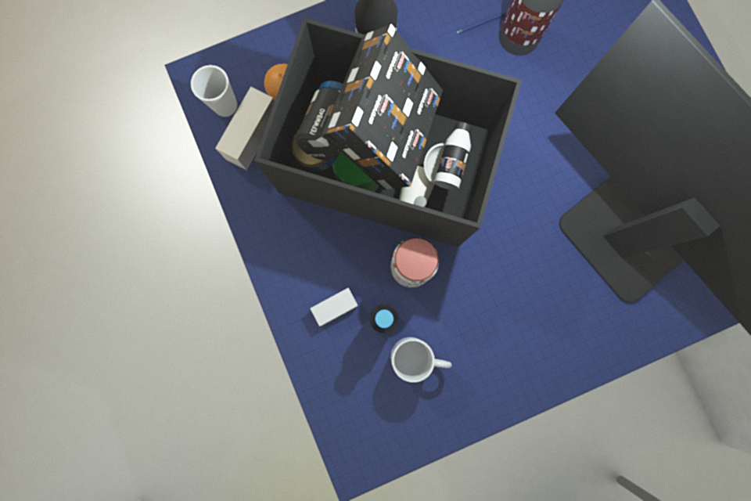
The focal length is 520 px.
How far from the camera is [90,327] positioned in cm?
173.1

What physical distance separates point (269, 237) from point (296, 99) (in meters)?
0.28

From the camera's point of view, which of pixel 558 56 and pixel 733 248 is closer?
pixel 733 248

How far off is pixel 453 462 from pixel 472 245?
942mm

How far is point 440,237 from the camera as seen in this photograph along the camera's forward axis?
1.00 meters

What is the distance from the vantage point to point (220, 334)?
1.73 m

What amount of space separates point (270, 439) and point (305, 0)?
5.061ft

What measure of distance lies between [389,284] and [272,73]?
1.558 ft

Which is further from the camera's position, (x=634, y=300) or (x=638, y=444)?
(x=638, y=444)

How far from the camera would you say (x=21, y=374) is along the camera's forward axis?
171.1 cm

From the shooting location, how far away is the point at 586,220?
3.404ft

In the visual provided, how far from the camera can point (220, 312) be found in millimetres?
1737

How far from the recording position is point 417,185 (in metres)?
0.99

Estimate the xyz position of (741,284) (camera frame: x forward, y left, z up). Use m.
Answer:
(0.813, -0.576, -0.054)

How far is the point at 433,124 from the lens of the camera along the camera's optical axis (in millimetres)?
1071

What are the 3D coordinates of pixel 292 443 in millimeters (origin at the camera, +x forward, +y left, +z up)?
(1682, 269, -628)

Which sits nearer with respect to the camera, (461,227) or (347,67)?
(461,227)

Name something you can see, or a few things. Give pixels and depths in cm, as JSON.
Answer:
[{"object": "monitor", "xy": [664, 165], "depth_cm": 77.9}, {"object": "pen", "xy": [483, 22], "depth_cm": 109.6}]
